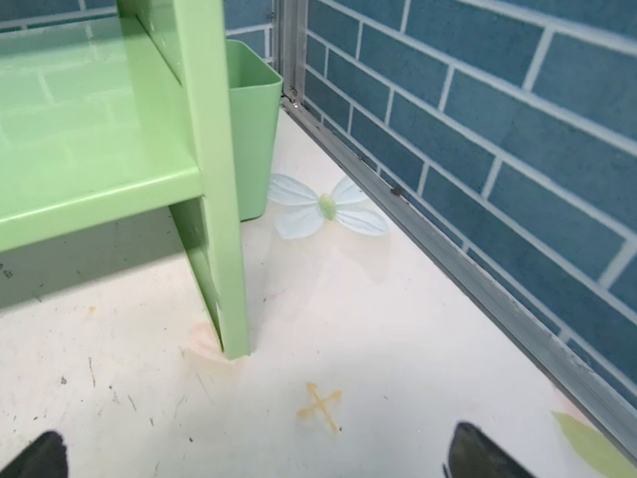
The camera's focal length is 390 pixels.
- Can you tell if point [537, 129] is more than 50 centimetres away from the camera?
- nope
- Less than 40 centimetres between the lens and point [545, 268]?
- yep
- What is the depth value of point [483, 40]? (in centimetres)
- About 30.1 centimetres.
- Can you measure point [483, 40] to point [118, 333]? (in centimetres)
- Just about 31.4 centimetres.
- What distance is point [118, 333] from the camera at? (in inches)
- It's 8.7 inches away.
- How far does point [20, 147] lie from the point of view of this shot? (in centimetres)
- That's 13.3 centimetres.
